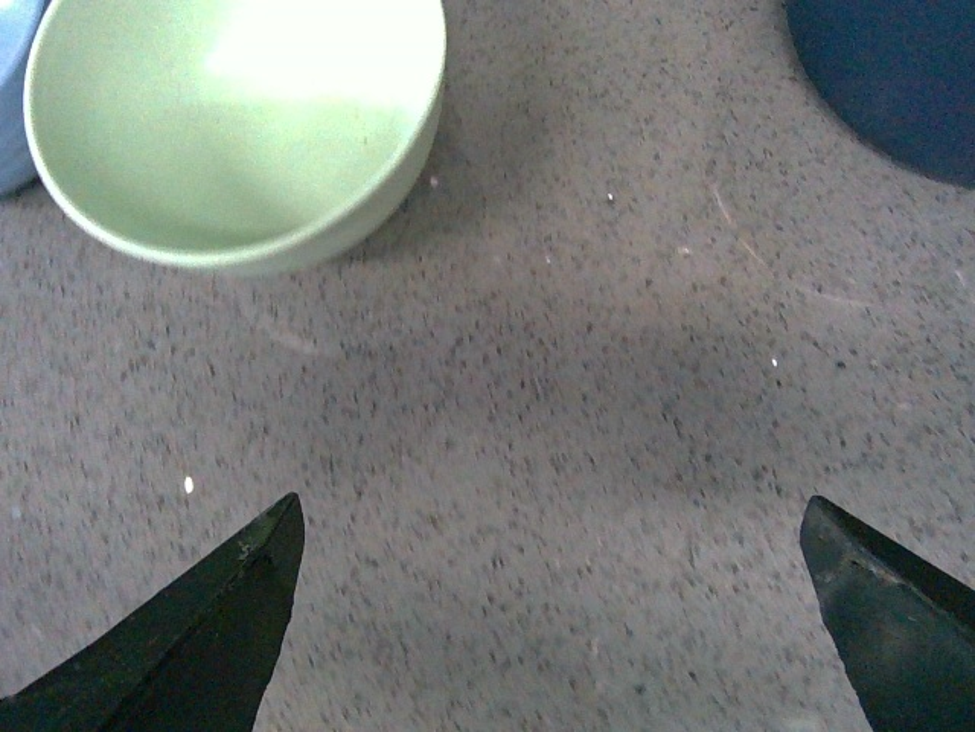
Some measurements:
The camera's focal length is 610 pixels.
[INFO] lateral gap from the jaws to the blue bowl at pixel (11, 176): Left by 188 millimetres.
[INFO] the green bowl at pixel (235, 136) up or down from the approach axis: Up.
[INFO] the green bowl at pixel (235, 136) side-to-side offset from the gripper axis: Left by 110 millimetres.
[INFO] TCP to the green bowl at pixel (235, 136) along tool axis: 181 millimetres.
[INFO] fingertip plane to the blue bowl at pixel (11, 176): 156 millimetres.
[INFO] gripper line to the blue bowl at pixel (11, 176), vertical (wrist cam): Up by 21 millimetres.
